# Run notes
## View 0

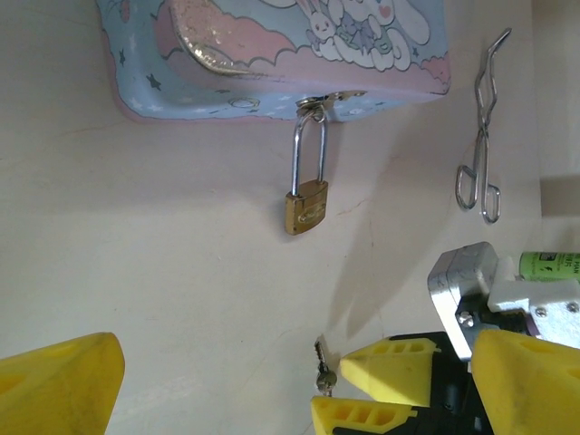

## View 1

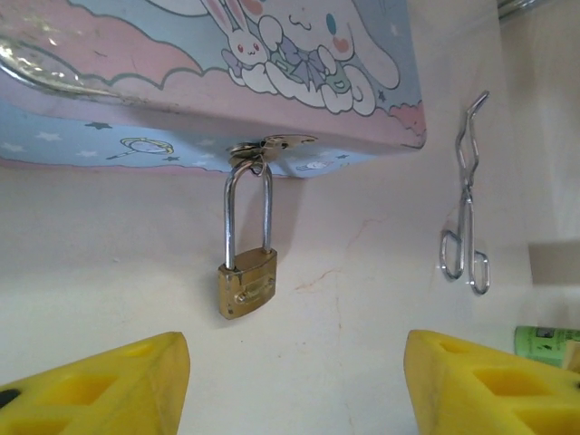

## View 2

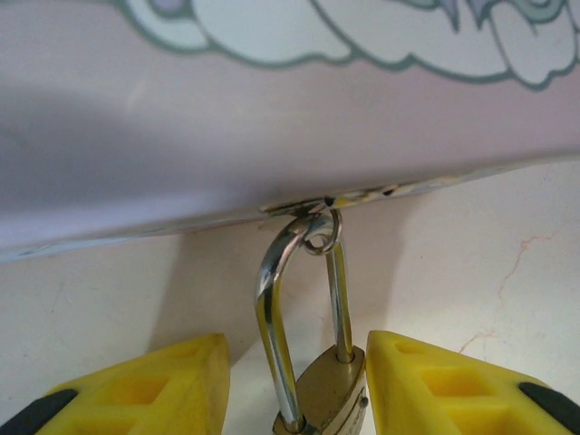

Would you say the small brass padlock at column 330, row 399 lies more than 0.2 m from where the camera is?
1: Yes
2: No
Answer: 2
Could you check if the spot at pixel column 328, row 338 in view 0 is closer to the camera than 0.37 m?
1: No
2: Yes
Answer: 2
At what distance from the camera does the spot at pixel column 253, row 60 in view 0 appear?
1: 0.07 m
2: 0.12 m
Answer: 2
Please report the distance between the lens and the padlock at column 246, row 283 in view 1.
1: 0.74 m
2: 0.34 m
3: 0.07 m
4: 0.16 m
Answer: 4
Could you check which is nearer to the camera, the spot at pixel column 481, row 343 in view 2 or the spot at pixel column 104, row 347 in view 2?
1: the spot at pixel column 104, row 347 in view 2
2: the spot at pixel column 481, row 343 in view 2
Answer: 1
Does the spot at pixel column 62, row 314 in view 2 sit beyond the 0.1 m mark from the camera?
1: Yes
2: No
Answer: 2
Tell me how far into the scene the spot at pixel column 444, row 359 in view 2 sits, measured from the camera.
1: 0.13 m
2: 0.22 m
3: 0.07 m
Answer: 3
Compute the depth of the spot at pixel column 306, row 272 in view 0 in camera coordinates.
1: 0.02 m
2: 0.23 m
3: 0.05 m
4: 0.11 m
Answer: 2
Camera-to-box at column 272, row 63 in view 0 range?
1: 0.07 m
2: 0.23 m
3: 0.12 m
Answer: 3
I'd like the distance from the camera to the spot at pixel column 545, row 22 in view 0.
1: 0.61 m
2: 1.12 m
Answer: 1
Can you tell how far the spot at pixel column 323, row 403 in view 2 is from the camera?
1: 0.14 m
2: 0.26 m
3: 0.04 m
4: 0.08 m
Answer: 4
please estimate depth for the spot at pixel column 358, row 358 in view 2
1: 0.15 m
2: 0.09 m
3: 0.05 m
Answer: 2
